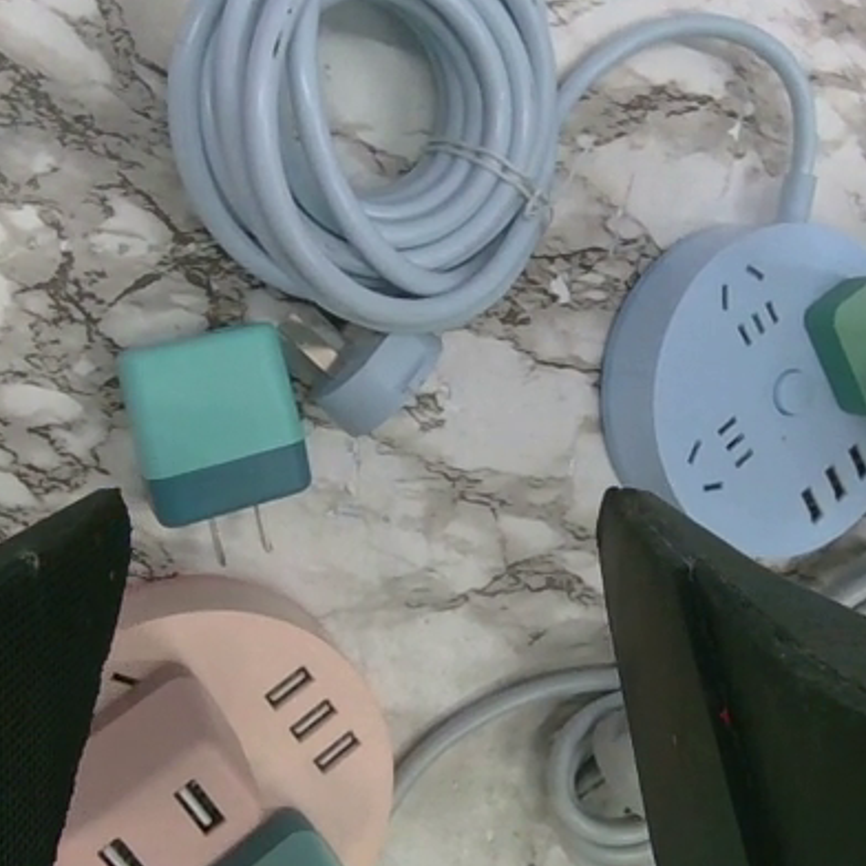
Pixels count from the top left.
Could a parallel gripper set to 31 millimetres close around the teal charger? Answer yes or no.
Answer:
No
